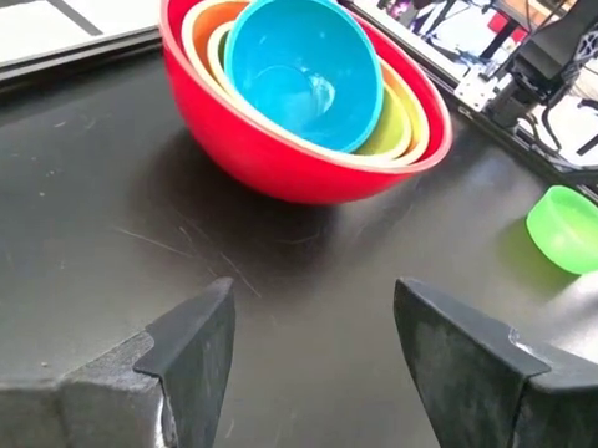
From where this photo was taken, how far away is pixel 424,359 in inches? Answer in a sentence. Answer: That's 3.5 inches.
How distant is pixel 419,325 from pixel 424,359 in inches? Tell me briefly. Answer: ~0.3 inches
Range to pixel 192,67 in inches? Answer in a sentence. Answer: I'd say 10.9 inches.
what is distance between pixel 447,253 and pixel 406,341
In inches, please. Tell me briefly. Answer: About 14.7 inches, straight-line.
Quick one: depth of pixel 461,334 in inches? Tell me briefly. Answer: About 2.9 inches.
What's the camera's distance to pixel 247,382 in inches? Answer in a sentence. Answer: That's 10.1 inches.
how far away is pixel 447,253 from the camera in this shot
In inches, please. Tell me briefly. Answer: Maybe 17.5 inches.
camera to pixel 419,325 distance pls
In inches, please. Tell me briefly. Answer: Roughly 3.6 inches from the viewpoint.
